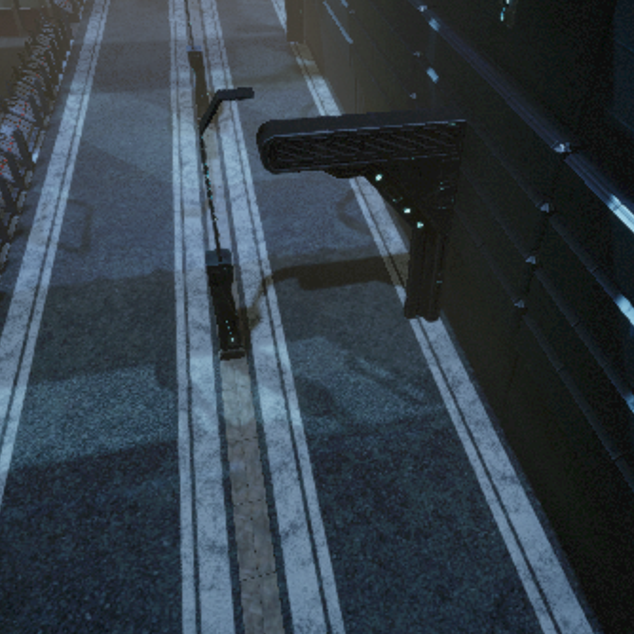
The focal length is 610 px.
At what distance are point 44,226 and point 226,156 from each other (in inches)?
221

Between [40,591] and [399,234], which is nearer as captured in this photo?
[40,591]

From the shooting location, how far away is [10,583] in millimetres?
10042

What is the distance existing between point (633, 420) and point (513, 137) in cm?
434

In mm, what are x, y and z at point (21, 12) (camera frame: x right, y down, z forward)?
(-12054, -12684, 25654)

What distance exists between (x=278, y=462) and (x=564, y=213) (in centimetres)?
664

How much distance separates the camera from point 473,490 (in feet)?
35.0

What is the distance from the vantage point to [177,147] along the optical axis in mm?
19539

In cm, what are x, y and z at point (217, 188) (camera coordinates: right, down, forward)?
(-279, -376, 1771)

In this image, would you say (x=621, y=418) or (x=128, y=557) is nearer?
(x=621, y=418)

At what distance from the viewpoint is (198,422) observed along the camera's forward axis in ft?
39.2

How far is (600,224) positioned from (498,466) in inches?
220

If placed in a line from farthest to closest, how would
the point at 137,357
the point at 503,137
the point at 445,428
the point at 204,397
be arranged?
1. the point at 137,357
2. the point at 204,397
3. the point at 445,428
4. the point at 503,137

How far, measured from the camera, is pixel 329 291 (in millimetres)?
14459

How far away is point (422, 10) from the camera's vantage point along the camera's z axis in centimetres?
1177

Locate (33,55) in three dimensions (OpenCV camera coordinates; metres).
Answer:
(-9.89, -9.30, 22.01)

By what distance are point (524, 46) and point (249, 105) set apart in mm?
14971

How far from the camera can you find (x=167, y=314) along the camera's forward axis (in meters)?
14.1

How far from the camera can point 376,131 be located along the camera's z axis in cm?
1009

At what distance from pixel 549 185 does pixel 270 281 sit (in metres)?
8.11

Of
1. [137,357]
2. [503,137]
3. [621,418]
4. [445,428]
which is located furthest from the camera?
[137,357]

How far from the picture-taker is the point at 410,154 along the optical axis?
10474 millimetres

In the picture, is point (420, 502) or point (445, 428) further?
point (445, 428)
